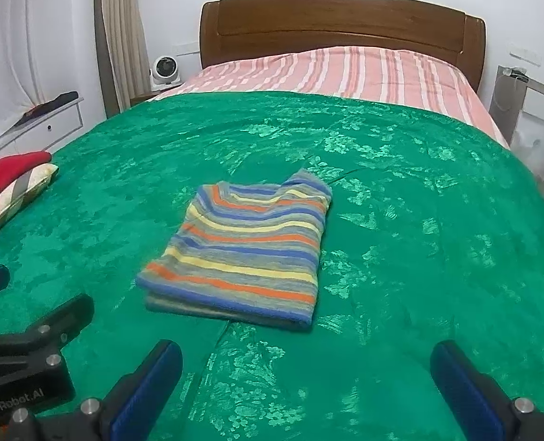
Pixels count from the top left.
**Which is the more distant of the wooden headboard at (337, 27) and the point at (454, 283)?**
I think the wooden headboard at (337, 27).

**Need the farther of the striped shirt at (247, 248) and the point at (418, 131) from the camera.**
The point at (418, 131) lies farther out.

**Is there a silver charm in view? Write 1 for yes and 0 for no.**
0

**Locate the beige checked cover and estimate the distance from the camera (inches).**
I don't see any beige checked cover in this image.

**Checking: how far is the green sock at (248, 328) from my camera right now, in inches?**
I can't see the green sock here.

